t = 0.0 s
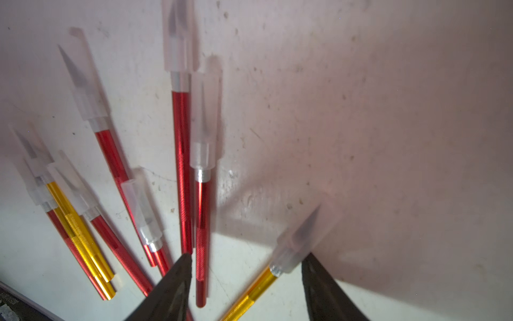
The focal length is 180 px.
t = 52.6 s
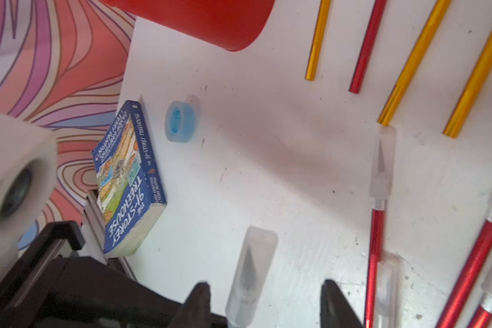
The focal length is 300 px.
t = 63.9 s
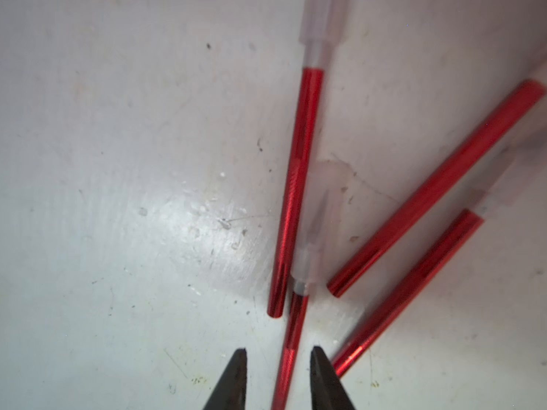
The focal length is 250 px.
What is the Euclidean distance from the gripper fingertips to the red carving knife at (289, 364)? 1.4 inches
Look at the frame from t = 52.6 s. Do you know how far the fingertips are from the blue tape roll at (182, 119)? 12.5 inches
